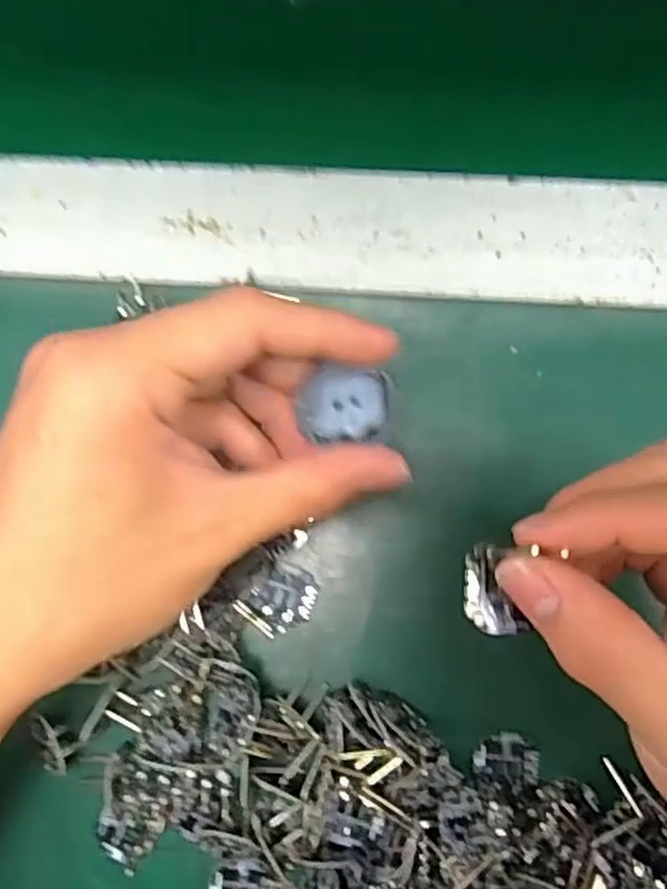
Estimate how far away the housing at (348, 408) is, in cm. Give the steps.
Opposite edges: (295, 403), (389, 403)
True size ≈ 2.8 cm
Apparent size = 389 - 295 = 94 px
Focal length ≈ 700 px
Distance from the camera = focal length · true size / apparent size = 700 · 2.8 / 94 = 20.9 cm
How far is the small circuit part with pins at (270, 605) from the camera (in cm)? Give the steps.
Opposite edges: (254, 627), (312, 574)
True size ≈ 3.0 cm
Apparent size = √((312 - 254)² + (627 - 574)²) = 79 px
Distance from the camera = focal length · true size / apparent size = 700 · 3.0 / 79 = 26.6 cm
